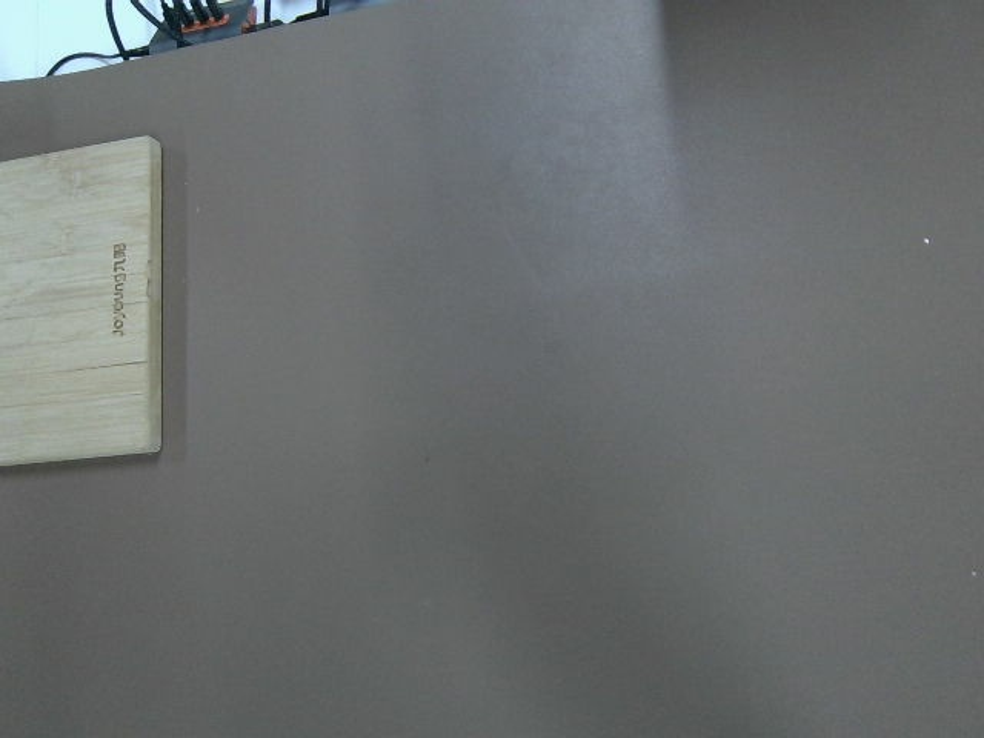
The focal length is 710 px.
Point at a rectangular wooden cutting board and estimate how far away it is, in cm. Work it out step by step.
Position in the image: (80, 208)
Edge pixels: (80, 148), (80, 457)
Size in the image = 457 - 148 = 309 px
Physical size ≈ 23.9 cm
Distance = focal length × physical size / size in the image = 710 × 23.9 / 309 = 54.9 cm
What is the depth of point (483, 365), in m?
0.482
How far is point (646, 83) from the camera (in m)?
0.491
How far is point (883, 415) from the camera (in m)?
0.431
